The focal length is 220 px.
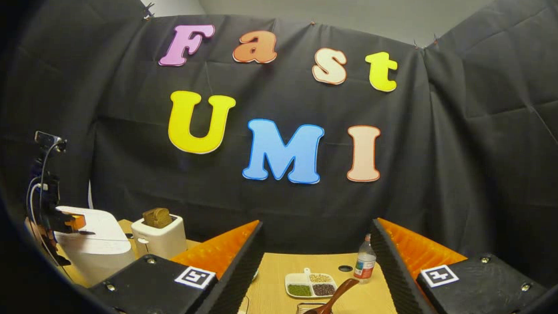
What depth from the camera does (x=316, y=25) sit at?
43.06 inches

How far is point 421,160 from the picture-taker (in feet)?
2.839

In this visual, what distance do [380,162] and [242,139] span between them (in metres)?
0.670

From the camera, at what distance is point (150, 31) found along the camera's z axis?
3.208 feet

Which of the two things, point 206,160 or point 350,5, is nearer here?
point 206,160

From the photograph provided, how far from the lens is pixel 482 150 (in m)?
0.569

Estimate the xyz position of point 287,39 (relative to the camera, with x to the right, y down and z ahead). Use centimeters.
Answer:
(2.1, -75.1, 105.6)

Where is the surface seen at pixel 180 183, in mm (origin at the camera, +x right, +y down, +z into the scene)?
(-471, 151, 948)

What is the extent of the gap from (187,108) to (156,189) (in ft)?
1.549

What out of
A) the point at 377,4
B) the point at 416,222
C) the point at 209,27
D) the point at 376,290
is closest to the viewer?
the point at 376,290

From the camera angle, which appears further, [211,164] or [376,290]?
[211,164]

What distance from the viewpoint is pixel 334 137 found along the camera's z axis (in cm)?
99.7

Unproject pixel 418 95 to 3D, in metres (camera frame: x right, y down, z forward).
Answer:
(0.760, -0.371, 0.963)

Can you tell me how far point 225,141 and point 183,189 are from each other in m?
0.333

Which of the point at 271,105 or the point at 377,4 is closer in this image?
the point at 271,105

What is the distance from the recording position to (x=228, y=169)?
96.7 centimetres

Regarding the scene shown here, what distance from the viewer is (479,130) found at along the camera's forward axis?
59.0cm

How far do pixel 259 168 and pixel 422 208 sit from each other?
78.0cm

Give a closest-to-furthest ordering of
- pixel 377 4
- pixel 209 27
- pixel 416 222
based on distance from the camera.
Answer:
pixel 416 222 → pixel 209 27 → pixel 377 4

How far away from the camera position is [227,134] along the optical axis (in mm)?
981

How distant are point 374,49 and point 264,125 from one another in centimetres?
88.7

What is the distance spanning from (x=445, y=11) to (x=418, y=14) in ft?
1.179

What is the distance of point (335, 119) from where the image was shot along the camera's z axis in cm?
100.7
